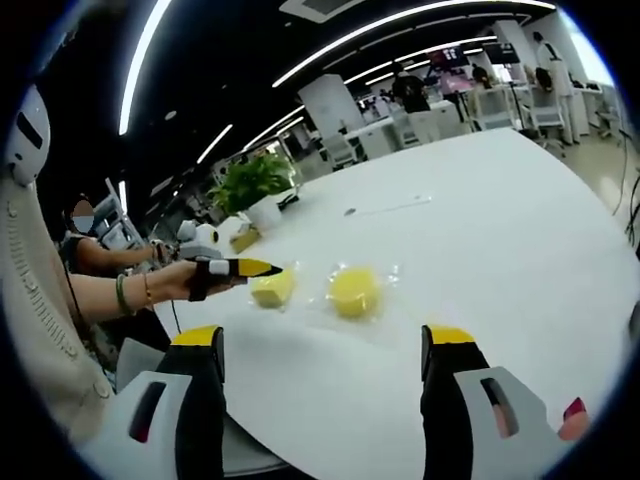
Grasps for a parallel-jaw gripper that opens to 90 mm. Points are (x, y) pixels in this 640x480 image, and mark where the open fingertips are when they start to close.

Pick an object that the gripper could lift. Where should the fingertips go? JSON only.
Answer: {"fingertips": [[332, 309], [380, 281]]}

